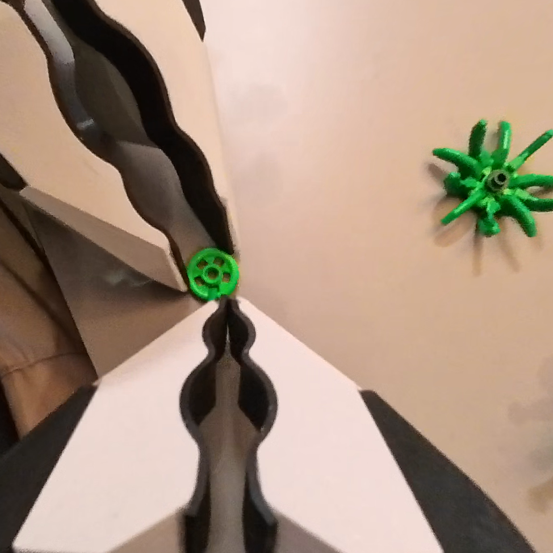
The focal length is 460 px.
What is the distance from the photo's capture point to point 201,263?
168mm

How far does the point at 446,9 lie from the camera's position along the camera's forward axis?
7.81 inches

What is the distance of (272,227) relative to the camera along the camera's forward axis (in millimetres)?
174

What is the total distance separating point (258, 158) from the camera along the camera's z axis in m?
0.18

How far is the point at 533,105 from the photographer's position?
0.630ft

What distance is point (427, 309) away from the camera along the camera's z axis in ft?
0.56

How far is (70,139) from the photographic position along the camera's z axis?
0.389 feet

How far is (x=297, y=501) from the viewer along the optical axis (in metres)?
0.07

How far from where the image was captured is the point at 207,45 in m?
0.19
